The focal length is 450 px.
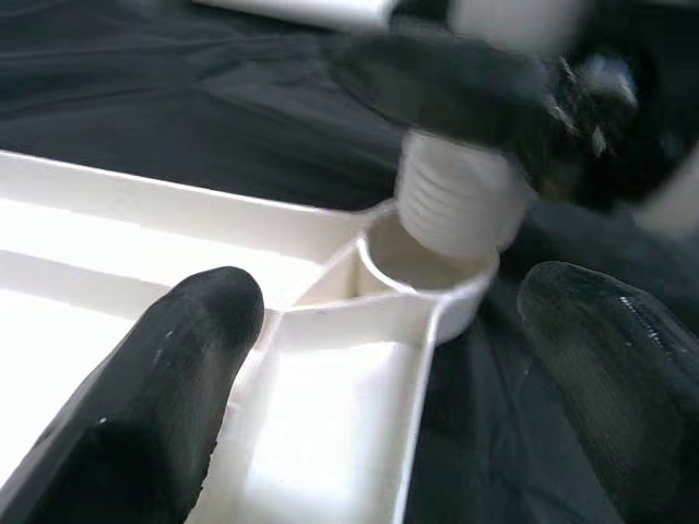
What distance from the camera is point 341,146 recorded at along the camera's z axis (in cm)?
28.4

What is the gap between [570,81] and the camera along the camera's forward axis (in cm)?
8.9

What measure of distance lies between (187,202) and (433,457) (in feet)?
0.488

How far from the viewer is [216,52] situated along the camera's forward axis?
36.4 cm

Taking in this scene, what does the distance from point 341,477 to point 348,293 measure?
67 millimetres

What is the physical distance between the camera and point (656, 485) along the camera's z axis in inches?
2.39

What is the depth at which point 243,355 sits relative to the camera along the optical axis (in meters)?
0.090

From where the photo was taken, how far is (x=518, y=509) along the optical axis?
136 mm

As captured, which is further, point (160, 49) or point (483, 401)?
point (160, 49)

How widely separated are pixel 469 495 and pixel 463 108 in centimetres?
11.6

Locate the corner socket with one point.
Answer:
(422, 274)

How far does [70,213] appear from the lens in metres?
0.221

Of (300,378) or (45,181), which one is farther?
(45,181)

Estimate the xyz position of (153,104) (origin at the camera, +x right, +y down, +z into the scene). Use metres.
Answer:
(-0.139, -0.109, 0.305)

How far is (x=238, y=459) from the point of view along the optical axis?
0.139 meters

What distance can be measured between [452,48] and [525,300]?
0.059 m

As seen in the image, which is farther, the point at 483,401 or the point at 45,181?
the point at 45,181

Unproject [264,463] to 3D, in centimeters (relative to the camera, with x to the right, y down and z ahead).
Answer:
(-2.9, 6.6, 14.2)
